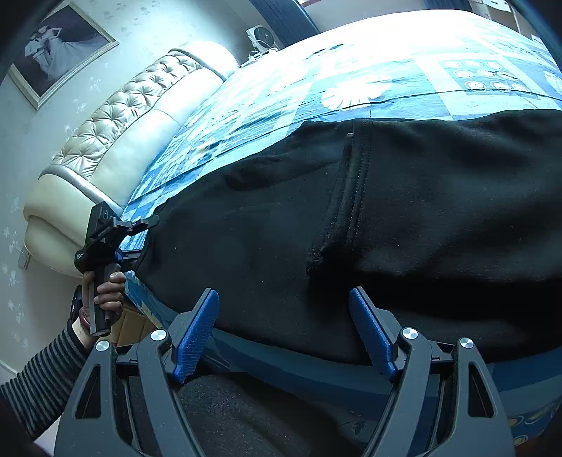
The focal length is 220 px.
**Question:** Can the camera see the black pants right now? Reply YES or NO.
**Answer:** YES

